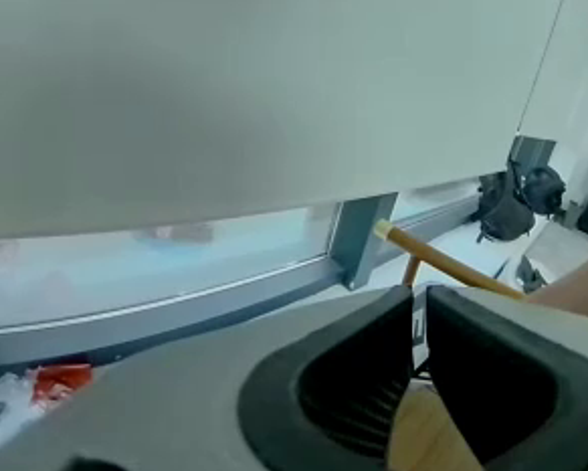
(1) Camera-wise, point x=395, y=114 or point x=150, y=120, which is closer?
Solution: point x=150, y=120
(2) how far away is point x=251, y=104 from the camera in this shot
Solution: 387 mm
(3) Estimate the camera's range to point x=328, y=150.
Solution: 490 mm
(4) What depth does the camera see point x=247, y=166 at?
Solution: 443 mm
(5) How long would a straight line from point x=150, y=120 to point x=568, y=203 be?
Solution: 4005 mm
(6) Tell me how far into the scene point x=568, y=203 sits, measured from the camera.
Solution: 2632 mm
